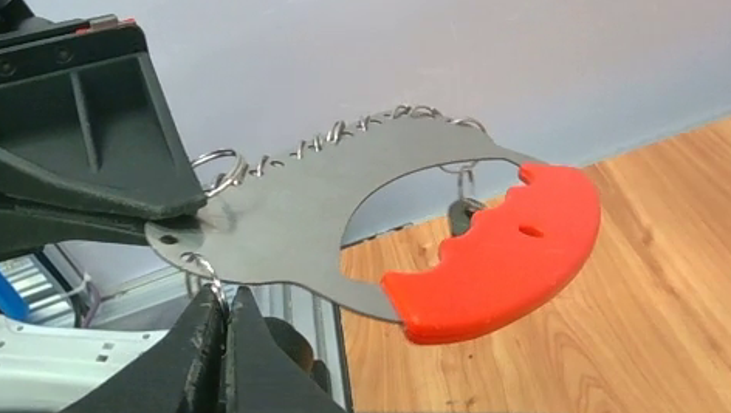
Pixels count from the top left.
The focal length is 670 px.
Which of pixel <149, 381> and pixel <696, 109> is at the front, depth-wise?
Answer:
Pixel <149, 381>.
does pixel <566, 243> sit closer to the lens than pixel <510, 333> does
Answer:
Yes.
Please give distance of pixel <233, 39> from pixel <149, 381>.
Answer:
Approx. 56.1 centimeters.
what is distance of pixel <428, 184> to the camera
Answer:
Approx. 70.9 centimeters.
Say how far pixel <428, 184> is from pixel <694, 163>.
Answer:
Approx. 23.2 centimeters.
